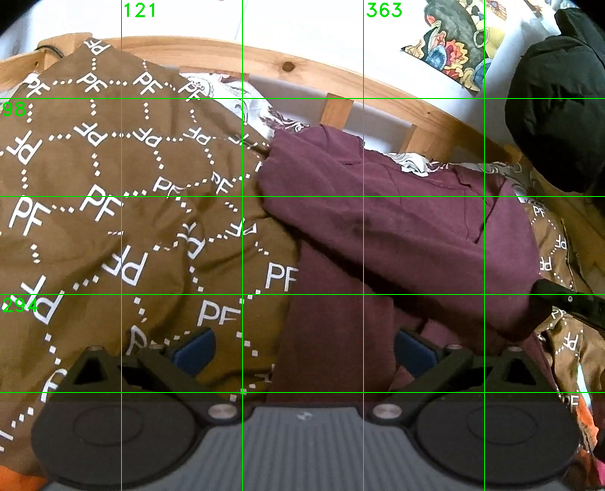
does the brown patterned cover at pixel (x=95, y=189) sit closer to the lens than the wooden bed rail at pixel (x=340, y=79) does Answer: yes
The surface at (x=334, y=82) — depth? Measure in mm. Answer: 410 millimeters
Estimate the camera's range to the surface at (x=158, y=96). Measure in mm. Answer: 254 millimeters
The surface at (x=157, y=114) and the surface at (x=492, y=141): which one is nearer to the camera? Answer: the surface at (x=157, y=114)
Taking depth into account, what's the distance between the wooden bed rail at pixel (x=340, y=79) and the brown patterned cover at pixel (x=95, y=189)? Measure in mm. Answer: 415 millimeters
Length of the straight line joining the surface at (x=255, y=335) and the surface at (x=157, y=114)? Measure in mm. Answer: 266 millimeters
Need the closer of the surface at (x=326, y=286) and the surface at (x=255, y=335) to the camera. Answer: the surface at (x=255, y=335)
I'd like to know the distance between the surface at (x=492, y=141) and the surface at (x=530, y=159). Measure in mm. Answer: 201 millimeters
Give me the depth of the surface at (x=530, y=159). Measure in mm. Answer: 359 millimeters
